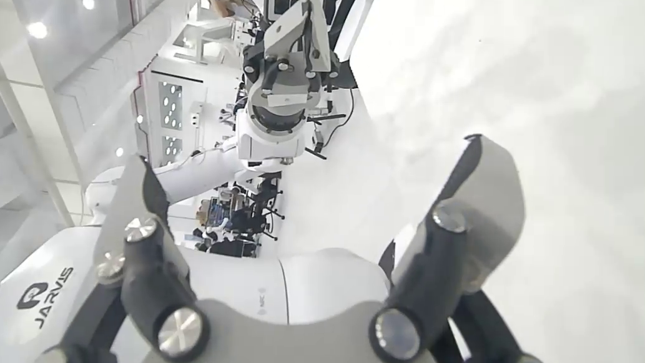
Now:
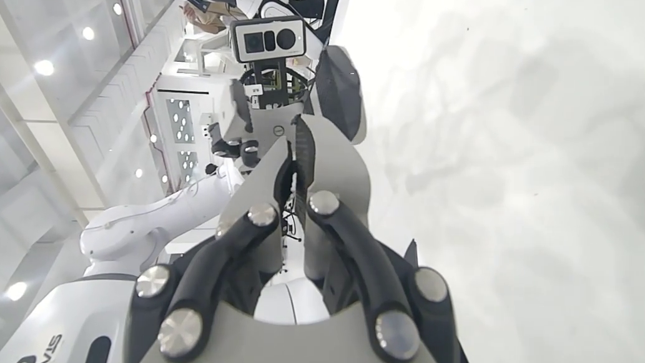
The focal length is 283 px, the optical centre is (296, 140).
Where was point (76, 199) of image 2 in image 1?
[50, 169]
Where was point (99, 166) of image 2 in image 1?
[80, 139]
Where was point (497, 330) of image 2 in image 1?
hidden
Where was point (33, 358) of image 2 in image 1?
[45, 284]
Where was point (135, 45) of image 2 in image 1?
[135, 22]
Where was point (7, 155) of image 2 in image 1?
out of view
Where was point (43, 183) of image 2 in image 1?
[18, 148]
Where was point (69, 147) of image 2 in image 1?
[51, 115]
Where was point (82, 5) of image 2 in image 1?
out of view
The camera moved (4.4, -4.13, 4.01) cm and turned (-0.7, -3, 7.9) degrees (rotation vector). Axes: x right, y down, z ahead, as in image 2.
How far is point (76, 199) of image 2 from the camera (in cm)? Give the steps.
Match in image 1: (50, 169)
Lens distortion: too large to triangulate
Depth by eye ≈ 457.1 cm
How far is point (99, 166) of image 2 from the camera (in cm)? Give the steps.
Match in image 1: (80, 139)
Lens distortion: too large to triangulate
Depth by eye ≈ 469.9 cm
